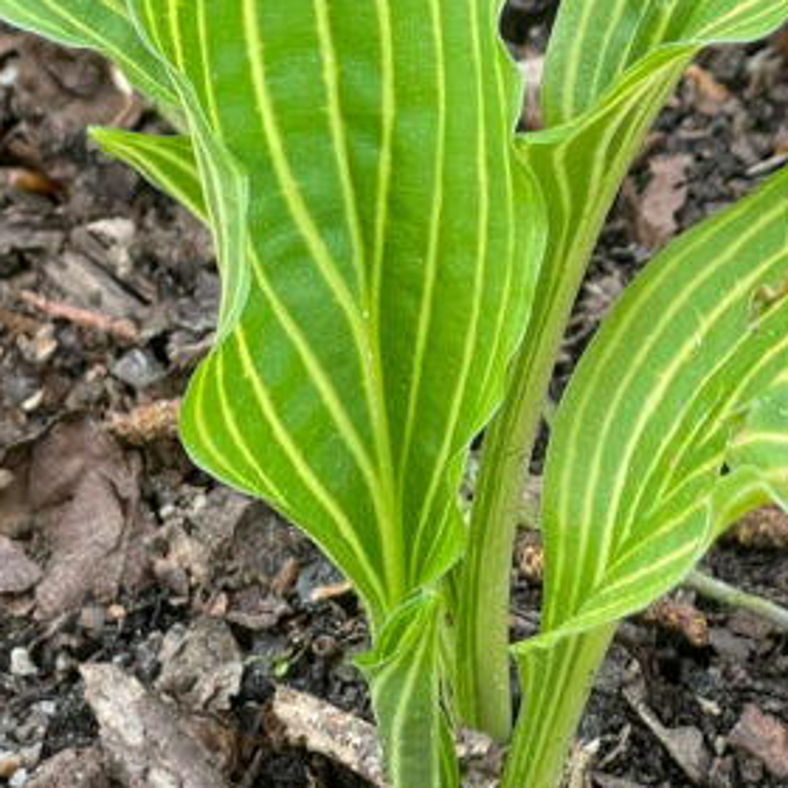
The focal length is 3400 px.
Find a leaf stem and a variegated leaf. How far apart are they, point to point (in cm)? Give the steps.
Leaf stem: pixel (507, 507), depth ~ 38.7 cm
Variegated leaf: pixel (339, 74), depth ~ 35.2 cm
Gap across the image ~ 5.0 cm
Depth gap = 38.7 - 35.2 = 3.5 cm
Total distance = sqrt(gap across the image**2 + depth gap**2) = sqrt(5.0**2 + 3.5**2) = 6.1 cm
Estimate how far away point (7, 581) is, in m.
0.455
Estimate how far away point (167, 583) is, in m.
0.454
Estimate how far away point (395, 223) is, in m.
0.359
